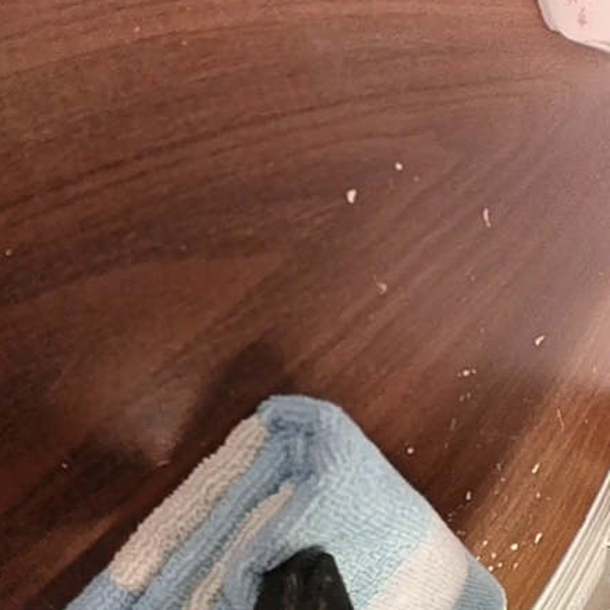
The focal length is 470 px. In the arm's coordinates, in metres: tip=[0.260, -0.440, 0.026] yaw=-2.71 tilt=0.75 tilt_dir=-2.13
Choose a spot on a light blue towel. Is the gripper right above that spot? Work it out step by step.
Light blue towel: at (297, 481)
Going straight down, the gripper lands at: (261, 545)
Offset right in the image ≈ -0.001 m
Offset up in the image ≈ 0.022 m
Image right, in the arm's axes = (cos(yaw), sin(yaw)) = (cos(-2.71), sin(-2.71)) = (-0.908, -0.418)
Image up, in the arm's axes = (-sin(yaw), cos(yaw)) = (0.418, -0.908)
Move = offset right × image right + offset up × image up = -0.001 × (-0.908, -0.418) + 0.022 × (0.418, -0.908) = (0.010, -0.020) m
Goal = tip + move = (0.260, -0.440) + (0.010, -0.020) = (0.270, -0.460) m
Length of the move = √(0.010² + (-0.020)²) = 0.022 m
Lined up (within 0.02 m)? 0.022 ≥ 0.02, so no
